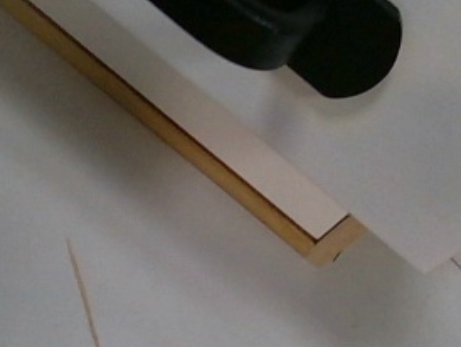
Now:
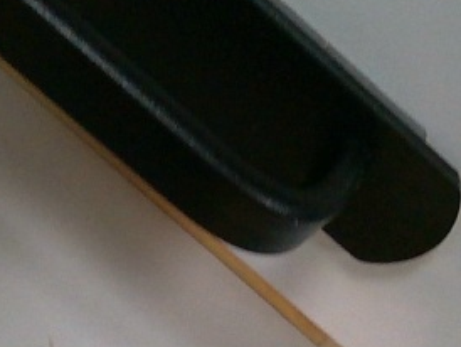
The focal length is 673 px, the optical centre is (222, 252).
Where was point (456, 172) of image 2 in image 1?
[397, 9]
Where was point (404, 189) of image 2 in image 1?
[358, 27]
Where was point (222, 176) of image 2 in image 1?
out of view
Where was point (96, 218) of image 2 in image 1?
[101, 141]
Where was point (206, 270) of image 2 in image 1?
[200, 189]
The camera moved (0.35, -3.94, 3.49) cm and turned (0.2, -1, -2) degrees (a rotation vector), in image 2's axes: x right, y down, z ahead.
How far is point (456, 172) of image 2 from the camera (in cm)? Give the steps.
Match in image 1: (397, 9)
Lens distortion: small
Without the rotation = (397, 9) rotated by (-0.2, 1, 2) degrees = (418, 17)
Disparity in y = 17 - 172 = -155 px
Pixels from centre = 17 - 252 = -235 px
Depth = (focal length × move down - pixels from centre × move ahead) / disparity = (673 × (-3.94) - (-235) × 3.49) / (-155) = (-2651.62 - (-820.15)) / (-155) = -1831.47 / (-155) = 11.8 cm
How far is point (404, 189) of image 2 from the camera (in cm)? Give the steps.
Match in image 1: (358, 27)
Lens distortion: small
Without the rotation = (358, 27) rotated by (-0.2, 1, 2) degrees = (378, 34)
Disparity in y = 34 - 189 = -155 px
Pixels from centre = 34 - 252 = -218 px
Depth = (focal length × move down - pixels from centre × move ahead) / disparity = (673 × (-3.94) - (-218) × 3.49) / (-155) = (-2651.62 - (-760.82)) / (-155) = -1890.8 / (-155) = 12.2 cm
